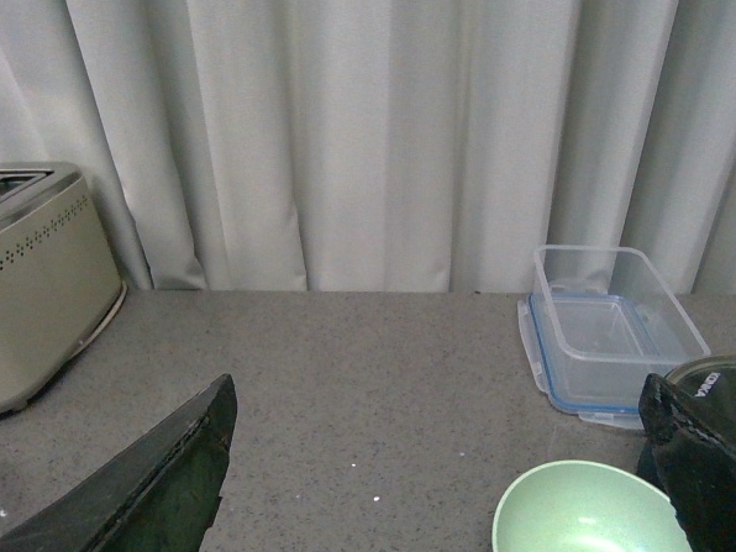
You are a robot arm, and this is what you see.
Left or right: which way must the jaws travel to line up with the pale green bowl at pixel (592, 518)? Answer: It's right for the pale green bowl at pixel (592, 518).
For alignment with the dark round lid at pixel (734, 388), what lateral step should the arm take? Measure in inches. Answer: 10.0 in to the right to line up with the dark round lid at pixel (734, 388).
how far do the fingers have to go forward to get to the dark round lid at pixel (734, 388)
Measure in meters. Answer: Approximately 0.204 m.
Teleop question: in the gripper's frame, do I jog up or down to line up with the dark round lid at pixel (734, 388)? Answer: To aim directly at the dark round lid at pixel (734, 388), the end effector must shift, in its own frame, down.
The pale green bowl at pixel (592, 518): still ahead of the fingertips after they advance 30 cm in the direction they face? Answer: nope
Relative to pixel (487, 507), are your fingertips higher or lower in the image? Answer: In the image, the fingertips appear higher than pixel (487, 507).
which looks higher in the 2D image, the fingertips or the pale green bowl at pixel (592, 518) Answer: The fingertips are higher in the 2D image.
